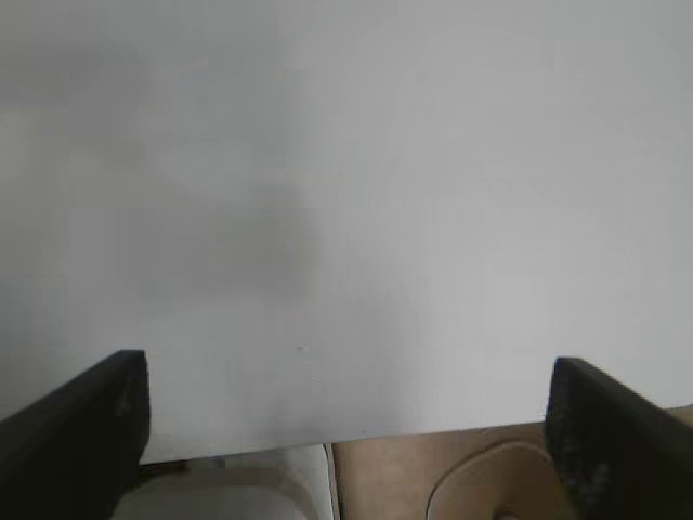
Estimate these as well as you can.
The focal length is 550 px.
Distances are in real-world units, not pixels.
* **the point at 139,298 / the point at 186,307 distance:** 2.6 centimetres
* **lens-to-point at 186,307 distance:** 31.0 centimetres
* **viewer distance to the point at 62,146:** 30.5 centimetres
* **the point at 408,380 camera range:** 31.4 centimetres
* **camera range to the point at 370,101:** 30.8 centimetres
